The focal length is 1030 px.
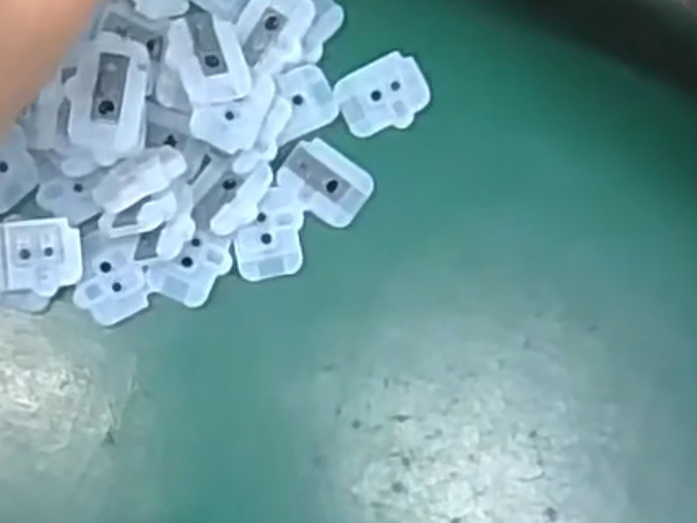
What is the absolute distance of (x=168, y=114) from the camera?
0.243m

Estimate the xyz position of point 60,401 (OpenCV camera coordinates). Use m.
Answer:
(-0.068, 0.033, 0.236)

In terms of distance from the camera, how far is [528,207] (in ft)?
0.857

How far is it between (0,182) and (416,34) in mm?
109

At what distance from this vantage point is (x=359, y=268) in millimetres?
252

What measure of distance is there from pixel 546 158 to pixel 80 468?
0.137 m

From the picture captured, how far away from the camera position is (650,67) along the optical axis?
268 millimetres

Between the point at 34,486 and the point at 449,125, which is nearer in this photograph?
the point at 34,486

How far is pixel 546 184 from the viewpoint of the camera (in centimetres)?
26.3

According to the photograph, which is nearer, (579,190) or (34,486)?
(34,486)

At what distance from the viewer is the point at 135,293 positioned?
23.7 cm

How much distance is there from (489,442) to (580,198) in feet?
0.212

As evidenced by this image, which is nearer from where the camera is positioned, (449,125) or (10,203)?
(10,203)

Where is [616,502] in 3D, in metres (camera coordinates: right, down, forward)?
(0.065, 0.059, 0.258)

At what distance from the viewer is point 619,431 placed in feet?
0.855

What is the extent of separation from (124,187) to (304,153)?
4.6 centimetres

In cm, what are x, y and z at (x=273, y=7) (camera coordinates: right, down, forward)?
(-1.8, -6.1, 24.7)

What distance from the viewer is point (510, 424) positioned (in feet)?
0.837

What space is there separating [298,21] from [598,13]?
0.078 m

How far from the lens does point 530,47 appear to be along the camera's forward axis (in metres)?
0.266
